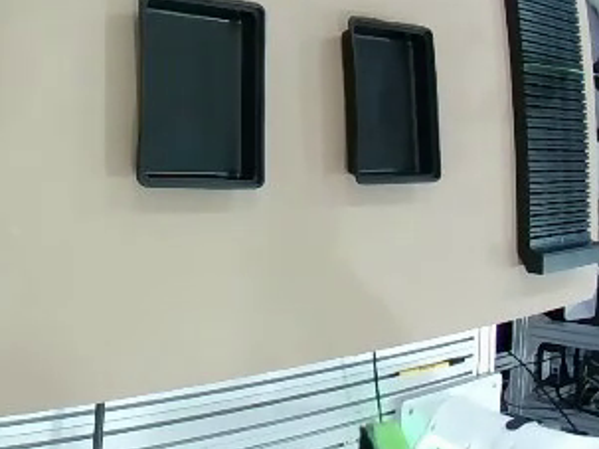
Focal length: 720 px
Q1. Which of these is closer to the viewer: the spot at column 437, row 386 or the spot at column 72, row 143?
A1. the spot at column 72, row 143

Q2. Find how much deeper the long black ribbed rack at column 554, row 107 is than the spot at column 424, row 125 in this image.
A2. about 161 millimetres

Q3. Estimate the distance between the camera and the spot at column 572, row 404.
A3. about 2409 millimetres

Q4. distance from the spot at column 572, row 404 to the long black ribbed rack at column 554, row 107?
A4. about 1703 millimetres

Q5. Is the spot at column 277, row 351 located more distant from the camera compared to the spot at column 273, row 416?
A5. no

Q6. From this vantage point, how far off is the spot at column 24, row 285?
A6. about 602 millimetres

Q7. Report the point-to-point distance between the spot at column 277, row 351 and the spot at column 24, row 285.
A7. about 293 millimetres

